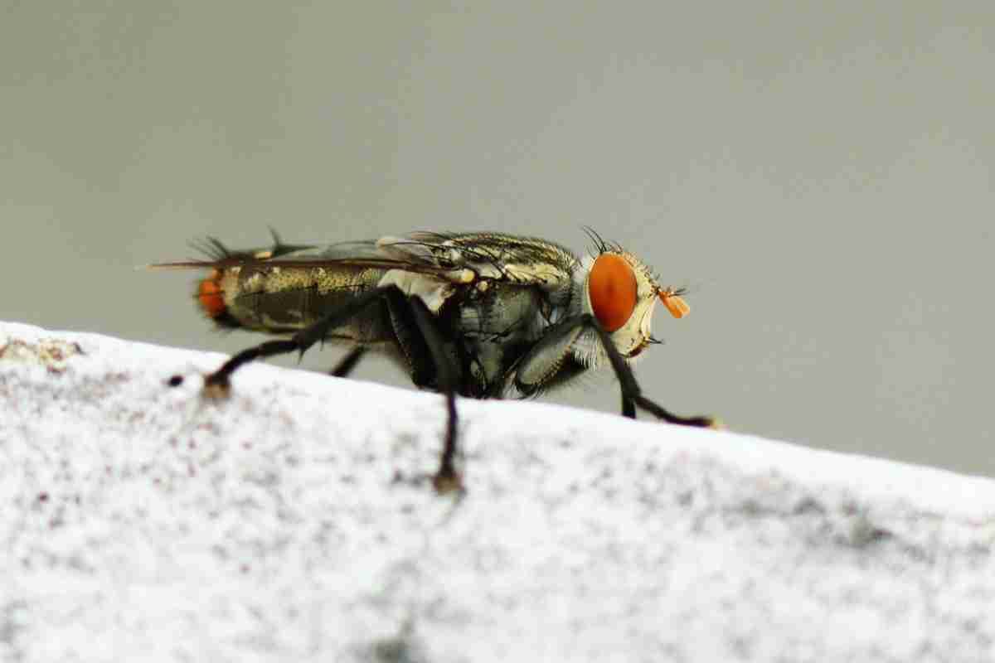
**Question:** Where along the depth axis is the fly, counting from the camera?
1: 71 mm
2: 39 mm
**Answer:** 2

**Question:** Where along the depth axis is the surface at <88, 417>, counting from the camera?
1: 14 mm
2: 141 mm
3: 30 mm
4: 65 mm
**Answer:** 3

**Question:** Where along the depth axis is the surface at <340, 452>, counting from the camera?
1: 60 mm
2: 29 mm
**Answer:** 2

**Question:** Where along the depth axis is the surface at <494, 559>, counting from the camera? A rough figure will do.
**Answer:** 29 mm.

